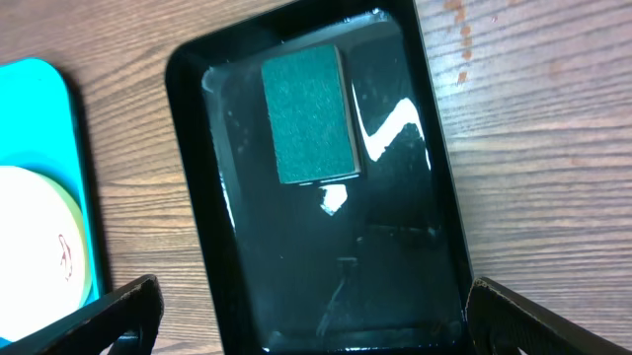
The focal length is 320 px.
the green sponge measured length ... 9.1 cm.
